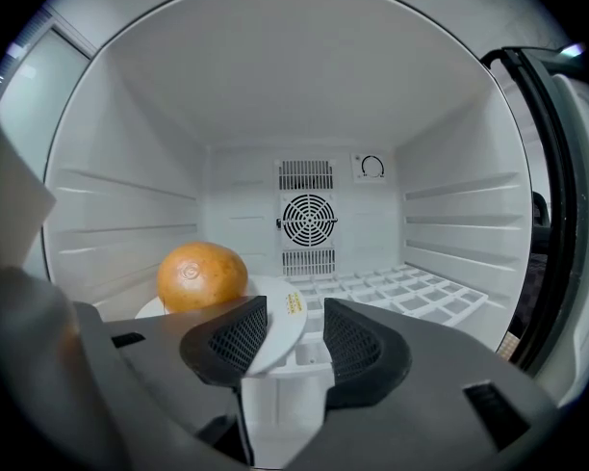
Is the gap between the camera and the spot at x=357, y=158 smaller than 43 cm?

Yes

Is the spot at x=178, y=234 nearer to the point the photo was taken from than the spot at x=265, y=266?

Yes

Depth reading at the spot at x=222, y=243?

Approximately 23.8 cm

